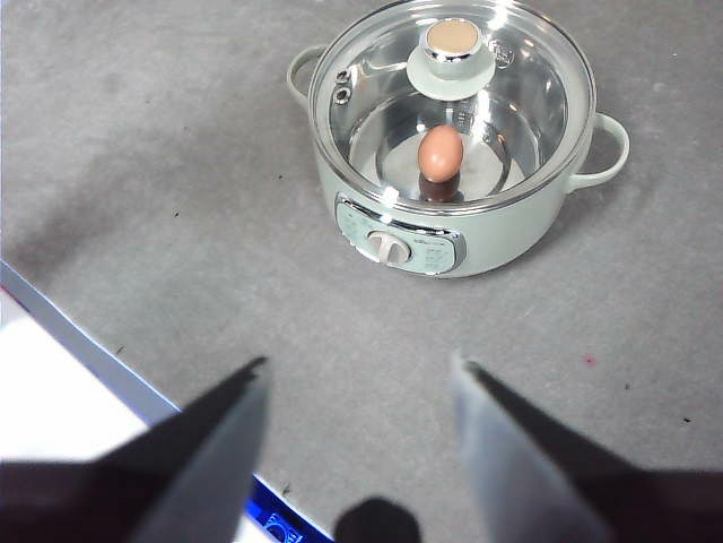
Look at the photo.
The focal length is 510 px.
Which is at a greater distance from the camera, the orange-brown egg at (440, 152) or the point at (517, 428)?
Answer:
the orange-brown egg at (440, 152)
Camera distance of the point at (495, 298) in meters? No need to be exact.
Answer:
~0.50 metres
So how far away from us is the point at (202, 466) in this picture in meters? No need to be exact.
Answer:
~0.09 metres
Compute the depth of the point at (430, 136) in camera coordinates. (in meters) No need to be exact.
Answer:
~0.48 metres
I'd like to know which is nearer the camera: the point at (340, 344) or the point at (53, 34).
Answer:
the point at (340, 344)
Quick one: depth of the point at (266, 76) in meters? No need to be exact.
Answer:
~0.65 metres
